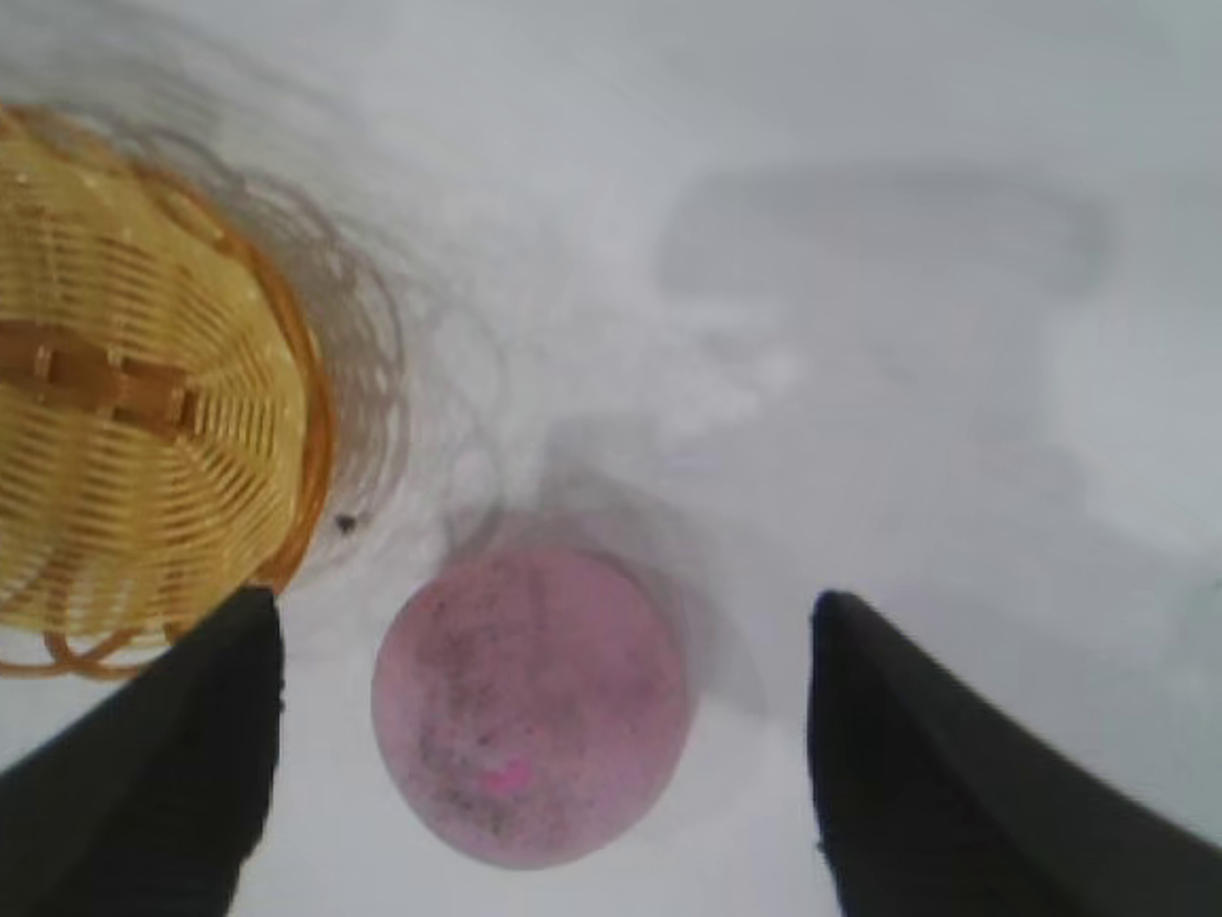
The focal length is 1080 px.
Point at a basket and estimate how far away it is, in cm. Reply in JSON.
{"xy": [100, 407], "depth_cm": 26.0}
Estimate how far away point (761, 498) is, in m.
0.227
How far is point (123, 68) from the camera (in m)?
0.268
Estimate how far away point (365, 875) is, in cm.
25.7
